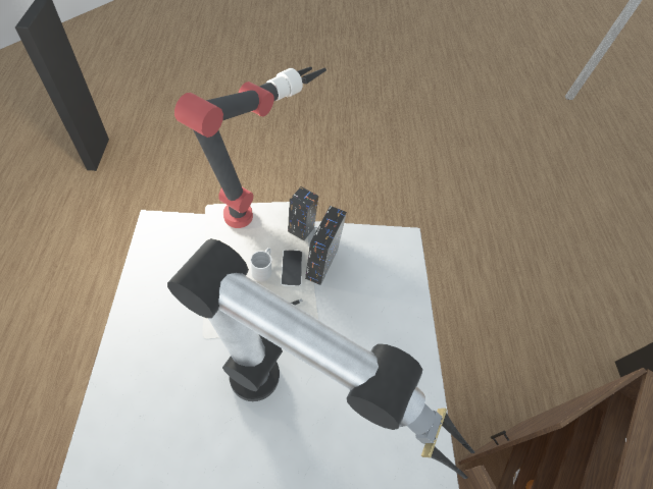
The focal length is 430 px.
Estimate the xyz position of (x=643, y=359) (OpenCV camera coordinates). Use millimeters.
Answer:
(1518, 550, 2072)

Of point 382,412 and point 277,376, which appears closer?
point 382,412

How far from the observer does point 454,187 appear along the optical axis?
111.29 inches

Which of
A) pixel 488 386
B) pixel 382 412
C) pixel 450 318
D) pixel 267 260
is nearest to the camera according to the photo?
pixel 382 412

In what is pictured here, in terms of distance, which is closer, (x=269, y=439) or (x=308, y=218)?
(x=269, y=439)

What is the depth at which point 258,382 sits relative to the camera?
1.094 meters

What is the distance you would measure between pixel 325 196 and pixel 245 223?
1.186m

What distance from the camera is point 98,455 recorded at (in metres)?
1.115

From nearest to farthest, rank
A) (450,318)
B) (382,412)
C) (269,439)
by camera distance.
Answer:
1. (382,412)
2. (269,439)
3. (450,318)

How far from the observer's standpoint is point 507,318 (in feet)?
7.641

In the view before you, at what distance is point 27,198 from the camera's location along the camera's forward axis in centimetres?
242.9

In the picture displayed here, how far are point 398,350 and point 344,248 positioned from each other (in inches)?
29.67

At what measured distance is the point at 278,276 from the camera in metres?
1.462

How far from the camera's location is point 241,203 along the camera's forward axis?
1.444 meters

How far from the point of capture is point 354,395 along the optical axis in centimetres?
79.8

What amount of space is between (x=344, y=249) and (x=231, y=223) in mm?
413

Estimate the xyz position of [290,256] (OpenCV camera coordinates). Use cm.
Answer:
(-12.6, 4.1, 150.2)

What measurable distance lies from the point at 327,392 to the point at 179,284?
0.648 meters

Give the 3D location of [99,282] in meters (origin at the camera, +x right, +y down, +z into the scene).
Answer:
(-1.151, 0.194, 2.192)

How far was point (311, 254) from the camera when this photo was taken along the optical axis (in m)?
1.331

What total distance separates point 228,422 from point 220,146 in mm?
762

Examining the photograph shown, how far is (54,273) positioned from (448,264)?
82.67 inches

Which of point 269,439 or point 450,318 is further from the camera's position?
point 450,318
